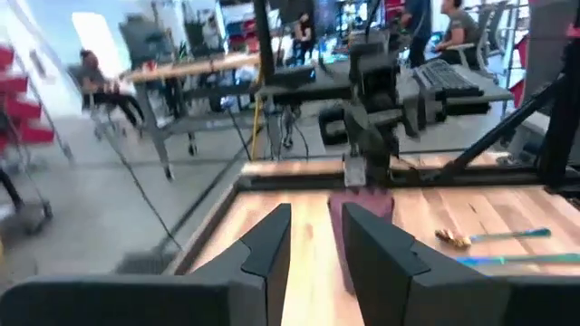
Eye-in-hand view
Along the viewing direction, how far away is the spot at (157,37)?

3.91 m

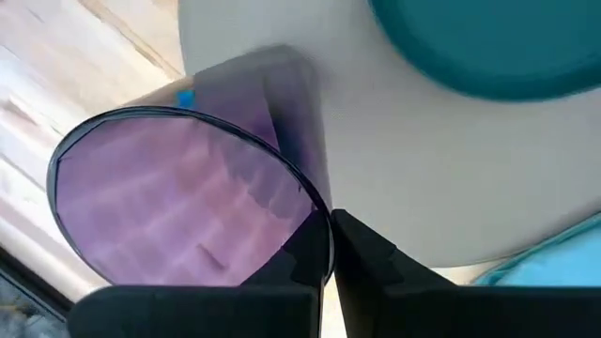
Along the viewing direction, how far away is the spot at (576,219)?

0.23 m

